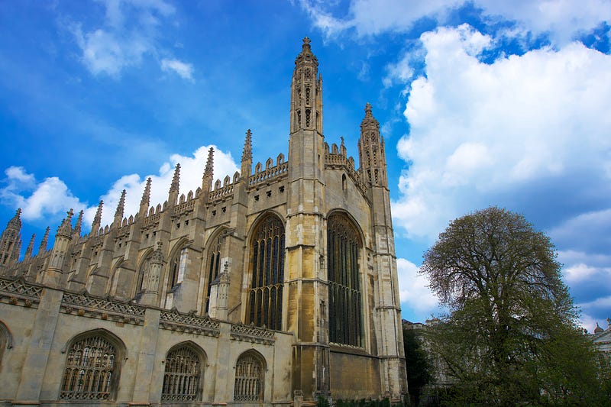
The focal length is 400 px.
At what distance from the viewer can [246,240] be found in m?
26.5

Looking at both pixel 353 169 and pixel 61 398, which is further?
pixel 353 169

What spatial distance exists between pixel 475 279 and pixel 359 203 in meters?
11.4

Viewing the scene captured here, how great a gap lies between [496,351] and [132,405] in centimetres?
1447

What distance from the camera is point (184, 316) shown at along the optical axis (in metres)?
15.7

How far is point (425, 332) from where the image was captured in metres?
19.9

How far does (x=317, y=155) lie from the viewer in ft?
84.3

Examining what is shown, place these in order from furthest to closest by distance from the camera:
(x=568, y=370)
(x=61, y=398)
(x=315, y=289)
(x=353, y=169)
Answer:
(x=353, y=169) > (x=315, y=289) > (x=568, y=370) > (x=61, y=398)

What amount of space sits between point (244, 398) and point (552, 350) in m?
12.6

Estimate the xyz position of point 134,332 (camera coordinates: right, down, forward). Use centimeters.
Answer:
(-592, 445, 1377)

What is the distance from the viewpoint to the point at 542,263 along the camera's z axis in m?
19.8

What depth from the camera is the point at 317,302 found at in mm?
21469

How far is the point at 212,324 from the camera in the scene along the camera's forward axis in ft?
54.8

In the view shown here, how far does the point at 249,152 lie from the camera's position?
97.6 feet

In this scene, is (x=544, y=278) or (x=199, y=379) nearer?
(x=199, y=379)

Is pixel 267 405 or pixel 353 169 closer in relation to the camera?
pixel 267 405

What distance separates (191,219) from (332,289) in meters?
12.4

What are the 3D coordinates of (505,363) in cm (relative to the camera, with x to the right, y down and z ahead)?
(825, 663, 1650)

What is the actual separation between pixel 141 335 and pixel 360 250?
60.3ft

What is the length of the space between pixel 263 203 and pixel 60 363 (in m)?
16.3

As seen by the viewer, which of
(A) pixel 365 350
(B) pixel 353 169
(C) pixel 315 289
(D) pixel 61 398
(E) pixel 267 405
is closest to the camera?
(D) pixel 61 398

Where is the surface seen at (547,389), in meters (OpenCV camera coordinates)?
(8.70, 6.71, 14.37)
